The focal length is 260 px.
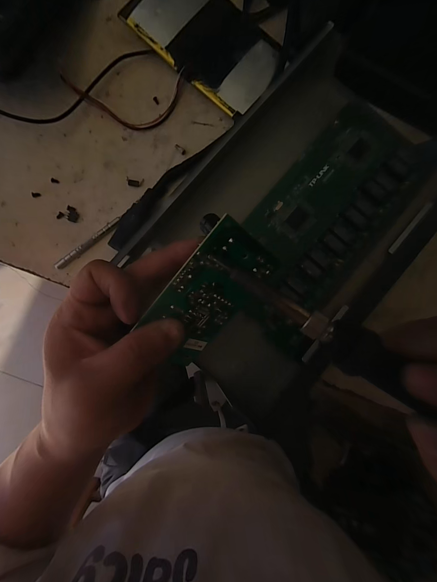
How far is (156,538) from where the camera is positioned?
21.8 centimetres

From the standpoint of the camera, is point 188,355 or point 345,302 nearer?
point 188,355

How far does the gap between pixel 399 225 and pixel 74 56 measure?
32.1 centimetres

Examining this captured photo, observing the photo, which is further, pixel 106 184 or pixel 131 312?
pixel 106 184

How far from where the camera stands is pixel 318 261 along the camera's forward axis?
235mm

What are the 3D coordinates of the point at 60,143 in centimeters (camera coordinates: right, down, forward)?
(-14.8, -13.7, 23.5)

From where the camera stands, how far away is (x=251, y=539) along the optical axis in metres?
0.226

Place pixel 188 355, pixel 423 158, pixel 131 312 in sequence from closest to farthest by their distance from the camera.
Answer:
pixel 131 312, pixel 188 355, pixel 423 158

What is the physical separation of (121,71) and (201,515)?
0.422m

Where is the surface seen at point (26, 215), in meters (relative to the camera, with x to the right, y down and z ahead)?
(-0.175, -0.069, 0.230)

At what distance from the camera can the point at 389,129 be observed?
0.820ft

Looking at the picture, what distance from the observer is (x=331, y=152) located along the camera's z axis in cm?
24.6

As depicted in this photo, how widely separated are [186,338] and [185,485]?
207 millimetres

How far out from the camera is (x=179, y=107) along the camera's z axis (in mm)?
245

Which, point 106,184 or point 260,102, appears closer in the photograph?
point 260,102

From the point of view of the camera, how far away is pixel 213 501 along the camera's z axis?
256 millimetres

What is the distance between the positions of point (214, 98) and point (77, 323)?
0.230 metres

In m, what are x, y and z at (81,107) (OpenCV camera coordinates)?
(-0.127, -0.169, 0.235)

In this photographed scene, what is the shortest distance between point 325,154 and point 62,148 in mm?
243

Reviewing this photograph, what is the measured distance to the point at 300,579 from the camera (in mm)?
201

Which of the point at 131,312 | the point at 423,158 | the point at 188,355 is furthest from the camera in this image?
the point at 423,158

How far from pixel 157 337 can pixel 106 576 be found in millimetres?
194

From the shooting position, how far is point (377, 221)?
0.245 m
